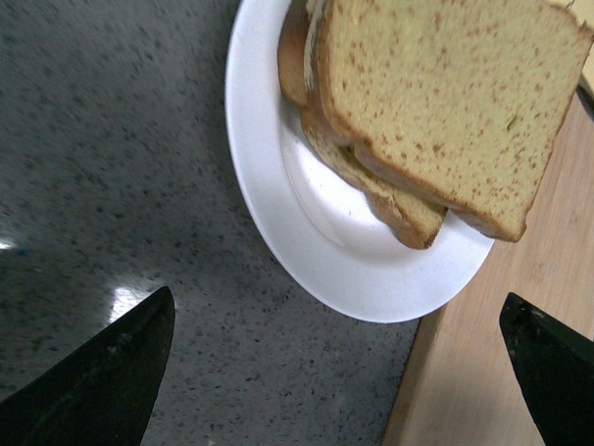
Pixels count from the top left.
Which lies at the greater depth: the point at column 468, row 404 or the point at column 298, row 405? The point at column 468, row 404.
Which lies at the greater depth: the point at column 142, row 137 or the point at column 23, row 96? The point at column 142, row 137.
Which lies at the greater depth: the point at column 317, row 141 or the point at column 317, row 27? The point at column 317, row 141.
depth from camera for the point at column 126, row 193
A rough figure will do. 153 millimetres.
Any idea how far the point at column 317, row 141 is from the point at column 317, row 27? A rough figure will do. 50 millimetres.
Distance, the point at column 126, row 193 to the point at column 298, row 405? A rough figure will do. 133 millimetres.
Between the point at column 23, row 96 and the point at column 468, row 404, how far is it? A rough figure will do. 294 millimetres.
